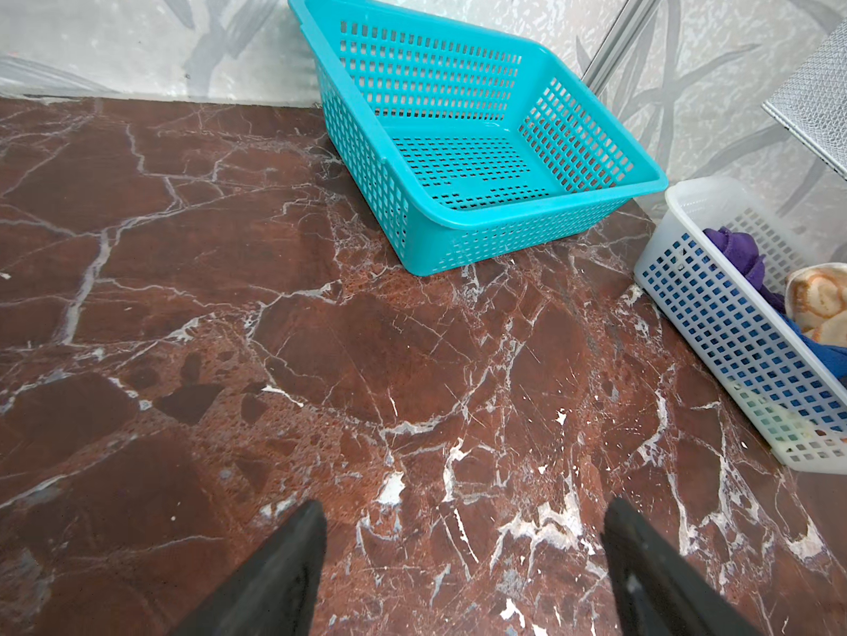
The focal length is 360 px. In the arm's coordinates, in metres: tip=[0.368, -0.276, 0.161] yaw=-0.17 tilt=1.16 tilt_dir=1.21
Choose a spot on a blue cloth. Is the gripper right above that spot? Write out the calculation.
Blue cloth: pixel (843, 361)
Where the gripper would land: (359, 571)
Gap right in the picture ≈ 0.419 m
Gap up in the picture ≈ 0.159 m
Picture right, in the arm's axes = (cos(yaw), sin(yaw)) = (cos(-0.17), sin(-0.17)) = (0.986, -0.169)
Picture up, in the arm's axes = (-sin(yaw), cos(yaw)) = (0.169, 0.986)
Move = gap right × picture right + gap up × picture up = 0.419 × (0.986, -0.169) + 0.159 × (0.169, 0.986) = (0.440, 0.086) m
New position = tip + move = (0.368, -0.276) + (0.440, 0.086) = (0.808, -0.190) m
Length of the move = √(0.440² + 0.086²) = 0.448 m
Lined up (within 0.02 m)? 0.448 ≥ 0.02, so no
